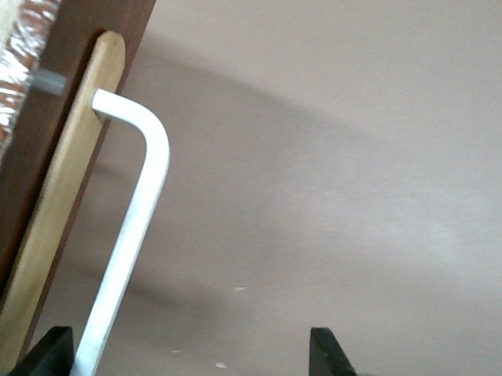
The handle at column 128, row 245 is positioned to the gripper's left.
